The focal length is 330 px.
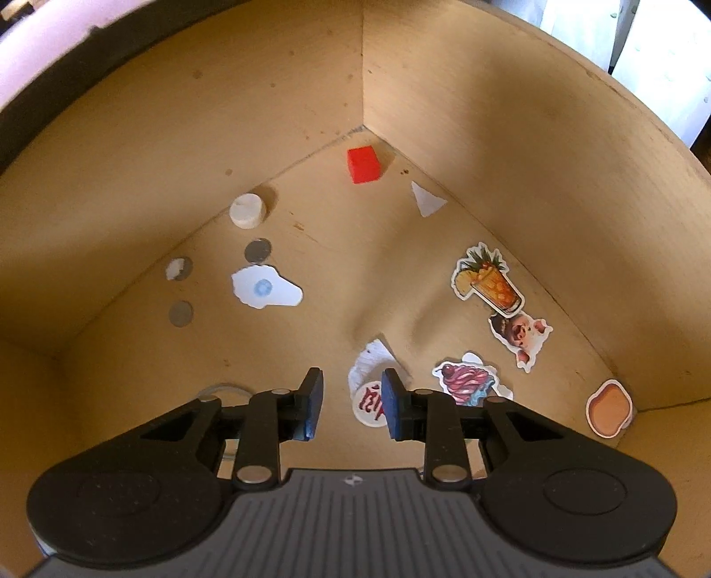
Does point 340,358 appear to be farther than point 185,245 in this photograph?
No

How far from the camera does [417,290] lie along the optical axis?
0.210 meters

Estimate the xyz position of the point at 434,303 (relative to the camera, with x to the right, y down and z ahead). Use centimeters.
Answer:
(5.1, 0.2, 20.6)

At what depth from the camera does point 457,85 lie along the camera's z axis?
6.07 inches

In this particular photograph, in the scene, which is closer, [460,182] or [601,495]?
[601,495]

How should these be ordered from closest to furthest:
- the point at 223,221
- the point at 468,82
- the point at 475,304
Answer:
1. the point at 468,82
2. the point at 475,304
3. the point at 223,221

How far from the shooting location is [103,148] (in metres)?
0.125

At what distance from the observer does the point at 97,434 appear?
177 millimetres

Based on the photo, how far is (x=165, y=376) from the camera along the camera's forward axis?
0.193m

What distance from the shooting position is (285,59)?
6.25 inches

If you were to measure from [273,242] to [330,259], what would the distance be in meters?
0.042

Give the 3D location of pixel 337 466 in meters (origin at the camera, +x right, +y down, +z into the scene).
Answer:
(-0.009, 0.095, 0.175)

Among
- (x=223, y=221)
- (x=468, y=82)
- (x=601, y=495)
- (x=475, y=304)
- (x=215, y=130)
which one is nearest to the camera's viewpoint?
(x=601, y=495)

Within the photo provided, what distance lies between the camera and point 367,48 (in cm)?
18.1

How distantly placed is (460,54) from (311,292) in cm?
16.7

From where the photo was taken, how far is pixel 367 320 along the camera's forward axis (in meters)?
0.204

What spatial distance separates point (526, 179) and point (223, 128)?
0.593 feet

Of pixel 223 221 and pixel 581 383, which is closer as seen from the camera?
pixel 581 383

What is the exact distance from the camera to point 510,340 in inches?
7.72

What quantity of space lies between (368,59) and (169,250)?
199 mm

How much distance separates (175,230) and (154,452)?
0.625 feet

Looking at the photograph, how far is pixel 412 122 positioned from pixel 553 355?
0.184 m

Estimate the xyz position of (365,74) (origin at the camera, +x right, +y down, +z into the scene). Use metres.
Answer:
(0.009, -0.163, 0.204)
